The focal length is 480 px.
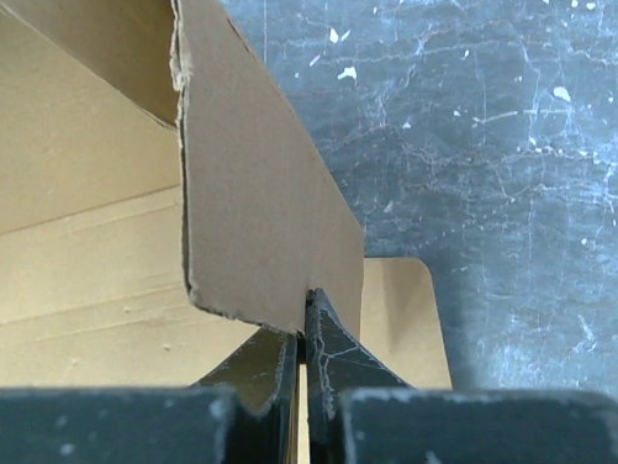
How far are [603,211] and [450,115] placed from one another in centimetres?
8.8

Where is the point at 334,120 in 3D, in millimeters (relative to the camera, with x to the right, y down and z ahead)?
(15, -63, 274)

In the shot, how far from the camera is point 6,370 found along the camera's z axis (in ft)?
1.010

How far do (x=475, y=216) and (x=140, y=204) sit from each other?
185 mm

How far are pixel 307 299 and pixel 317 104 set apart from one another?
0.174m

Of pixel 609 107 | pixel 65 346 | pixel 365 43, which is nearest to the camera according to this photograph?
pixel 609 107

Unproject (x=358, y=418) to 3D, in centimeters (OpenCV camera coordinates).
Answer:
(0.3, 1.3, 3.4)

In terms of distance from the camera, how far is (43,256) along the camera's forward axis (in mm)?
301

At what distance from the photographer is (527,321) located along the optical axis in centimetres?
23.3

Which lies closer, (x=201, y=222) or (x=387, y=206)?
(x=201, y=222)

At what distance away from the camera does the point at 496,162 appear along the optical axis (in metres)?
0.246

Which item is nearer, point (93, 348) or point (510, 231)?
point (510, 231)

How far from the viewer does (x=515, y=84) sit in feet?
0.810

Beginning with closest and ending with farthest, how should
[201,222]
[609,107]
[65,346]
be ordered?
[201,222] → [609,107] → [65,346]

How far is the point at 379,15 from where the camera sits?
0.273 meters

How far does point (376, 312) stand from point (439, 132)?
10.1 centimetres

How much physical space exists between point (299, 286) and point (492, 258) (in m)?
0.151

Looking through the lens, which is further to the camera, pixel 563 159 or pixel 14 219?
pixel 14 219

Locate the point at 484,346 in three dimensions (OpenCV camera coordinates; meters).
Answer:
(0.087, 0.057, 0.238)

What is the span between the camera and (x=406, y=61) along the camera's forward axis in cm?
26.5

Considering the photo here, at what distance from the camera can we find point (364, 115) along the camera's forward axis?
0.269 metres

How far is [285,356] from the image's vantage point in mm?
91

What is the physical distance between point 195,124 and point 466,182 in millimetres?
199
